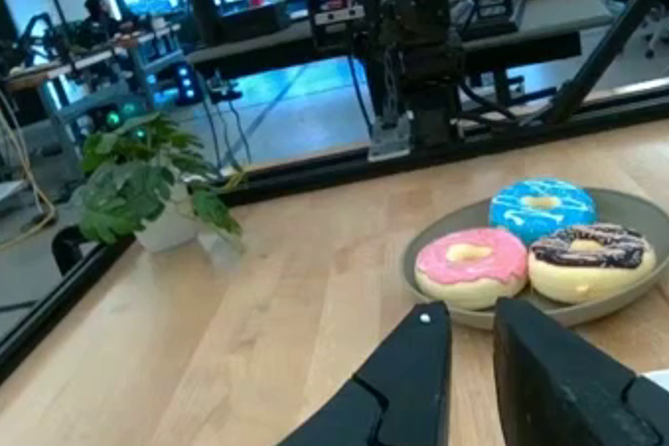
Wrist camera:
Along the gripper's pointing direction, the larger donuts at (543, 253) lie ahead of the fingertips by 29 cm.
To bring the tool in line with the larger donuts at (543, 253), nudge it right.
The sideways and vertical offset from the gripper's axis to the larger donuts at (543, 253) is 8 cm right and 12 cm down.
